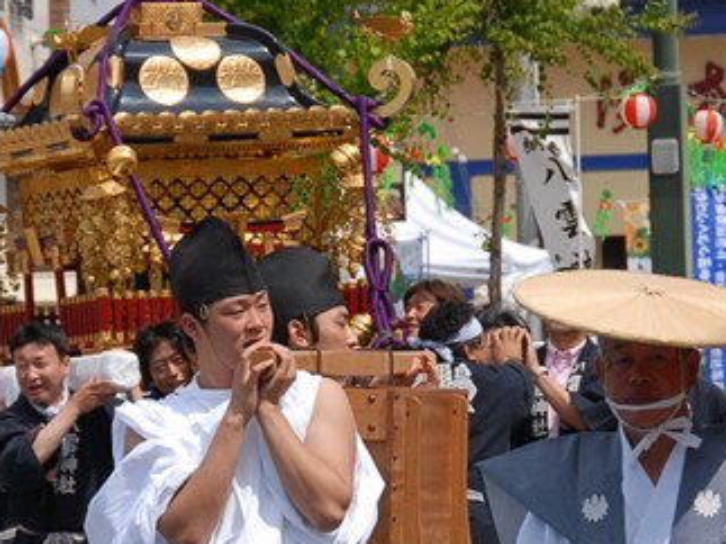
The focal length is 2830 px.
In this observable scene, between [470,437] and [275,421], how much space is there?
4.93 m

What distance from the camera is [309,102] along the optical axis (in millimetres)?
13117

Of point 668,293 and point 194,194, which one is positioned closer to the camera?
point 668,293

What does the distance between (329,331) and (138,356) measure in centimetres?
237

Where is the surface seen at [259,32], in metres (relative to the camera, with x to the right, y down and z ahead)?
(-0.49, -1.13, 13.37)

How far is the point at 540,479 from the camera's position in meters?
6.13

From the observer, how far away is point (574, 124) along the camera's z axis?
25.4 metres

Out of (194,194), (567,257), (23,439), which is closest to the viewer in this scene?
(23,439)

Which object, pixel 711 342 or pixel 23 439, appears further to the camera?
pixel 23 439

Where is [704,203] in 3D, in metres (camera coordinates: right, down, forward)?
(3.51, -0.70, 29.27)

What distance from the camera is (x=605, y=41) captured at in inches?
1050

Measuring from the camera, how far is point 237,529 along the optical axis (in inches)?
260

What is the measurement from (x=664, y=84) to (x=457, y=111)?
24714mm

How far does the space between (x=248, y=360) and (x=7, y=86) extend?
872 inches

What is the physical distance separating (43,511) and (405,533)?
110 inches

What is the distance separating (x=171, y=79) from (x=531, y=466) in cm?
696

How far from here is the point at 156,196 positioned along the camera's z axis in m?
12.9

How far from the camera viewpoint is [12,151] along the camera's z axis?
42.8ft

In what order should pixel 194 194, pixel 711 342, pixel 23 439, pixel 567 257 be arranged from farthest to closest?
pixel 567 257, pixel 194 194, pixel 23 439, pixel 711 342

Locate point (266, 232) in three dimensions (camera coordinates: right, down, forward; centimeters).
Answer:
(-45, -18, 1312)

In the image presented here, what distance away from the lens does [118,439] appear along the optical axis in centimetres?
692

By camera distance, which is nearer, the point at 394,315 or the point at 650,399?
the point at 650,399

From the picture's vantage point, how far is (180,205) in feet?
42.6
